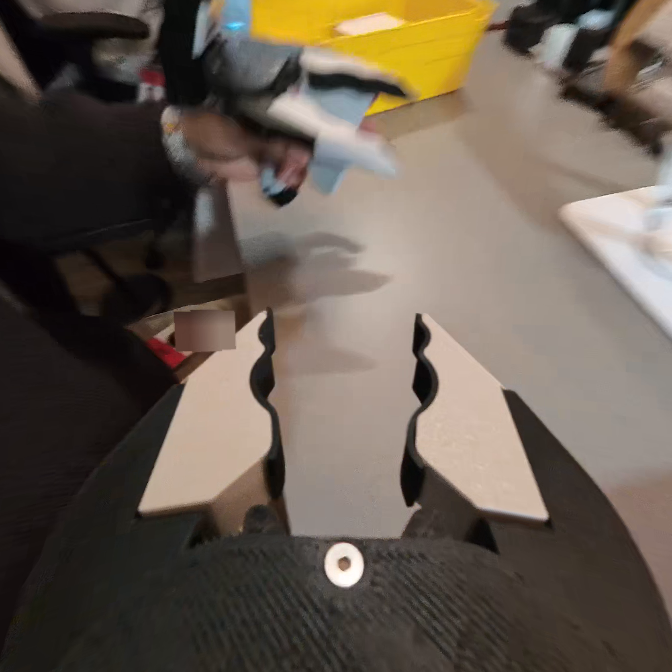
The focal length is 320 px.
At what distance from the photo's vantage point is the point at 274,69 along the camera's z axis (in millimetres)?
240

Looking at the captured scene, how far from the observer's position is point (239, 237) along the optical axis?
36.2cm

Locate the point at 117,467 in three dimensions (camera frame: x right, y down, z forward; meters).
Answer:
(-0.046, 0.028, 0.070)

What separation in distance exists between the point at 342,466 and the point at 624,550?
202 mm

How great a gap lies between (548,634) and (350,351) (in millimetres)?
251

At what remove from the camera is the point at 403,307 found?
31.5 centimetres

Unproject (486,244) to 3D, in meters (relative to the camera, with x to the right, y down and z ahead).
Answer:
(0.170, -0.102, 0.359)

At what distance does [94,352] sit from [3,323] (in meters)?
0.06

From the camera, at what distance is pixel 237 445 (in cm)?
7.4

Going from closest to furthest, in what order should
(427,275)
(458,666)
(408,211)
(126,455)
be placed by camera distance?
1. (458,666)
2. (126,455)
3. (427,275)
4. (408,211)

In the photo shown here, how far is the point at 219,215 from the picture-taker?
76.6 centimetres

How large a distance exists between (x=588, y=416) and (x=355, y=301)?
0.726 ft

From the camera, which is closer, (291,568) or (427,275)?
(291,568)

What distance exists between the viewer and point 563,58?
0.58 metres

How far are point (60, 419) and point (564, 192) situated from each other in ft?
1.84

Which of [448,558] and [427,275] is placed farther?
[427,275]

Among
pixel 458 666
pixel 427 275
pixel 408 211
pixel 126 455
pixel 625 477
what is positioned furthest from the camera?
pixel 408 211

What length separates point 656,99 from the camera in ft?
0.83

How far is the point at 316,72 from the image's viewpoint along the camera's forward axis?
25.8 cm

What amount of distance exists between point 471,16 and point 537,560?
63.3 cm

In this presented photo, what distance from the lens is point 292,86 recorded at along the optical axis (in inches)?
10.51

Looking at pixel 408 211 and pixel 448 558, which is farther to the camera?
pixel 408 211

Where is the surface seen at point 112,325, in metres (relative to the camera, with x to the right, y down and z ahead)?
(-0.224, -0.010, 0.333)
